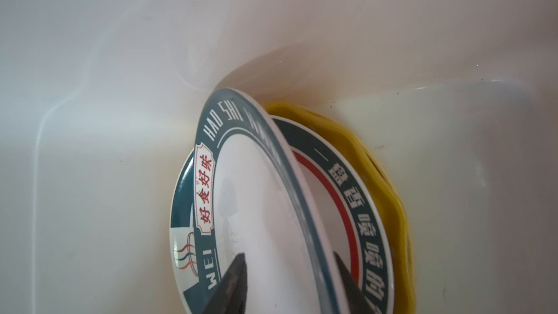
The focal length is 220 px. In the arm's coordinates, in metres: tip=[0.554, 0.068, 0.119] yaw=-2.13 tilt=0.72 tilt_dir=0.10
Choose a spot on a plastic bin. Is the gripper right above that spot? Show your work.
Plastic bin: pixel (73, 94)
Going straight down, the gripper lands at: (321, 234)
Error right in the picture ≈ -0.113 m
Error up in the picture ≈ 0.075 m
Picture right, in the arm's axes = (cos(yaw), sin(yaw)) = (cos(-2.13), sin(-2.13)) = (-0.531, -0.848)
Picture up, in the arm's axes = (-sin(yaw), cos(yaw)) = (0.848, -0.531)
Move = error right × picture right + error up × picture up = -0.113 × (-0.531, -0.848) + 0.075 × (0.848, -0.531) = (0.124, 0.056) m
Goal = tip + move = (0.554, 0.068) + (0.124, 0.056) = (0.678, 0.124) m
Length of the move = √(0.124² + 0.056²) = 0.136 m
Lined up (within 0.02 m)? 0.136 ≥ 0.02, so no
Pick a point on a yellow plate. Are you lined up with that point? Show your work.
Yellow plate: pixel (406, 305)
Going straight down, the gripper lands at: (321, 234)
Error right in the picture ≈ 0.044 m
Error up in the picture ≈ -0.031 m
Picture right, in the arm's axes = (cos(yaw), sin(yaw)) = (cos(-2.13), sin(-2.13)) = (-0.531, -0.848)
Picture up, in the arm's axes = (-sin(yaw), cos(yaw)) = (0.848, -0.531)
Move = error right × picture right + error up × picture up = 0.044 × (-0.531, -0.848) + (-0.031) × (0.848, -0.531) = (-0.050, -0.021) m
Goal = tip + move = (0.554, 0.068) + (-0.050, -0.021) = (0.504, 0.047) m
Length of the move = √((-0.050)² + (-0.021)²) = 0.054 m
Lined up (within 0.02 m)? 0.054 ≥ 0.02, so no
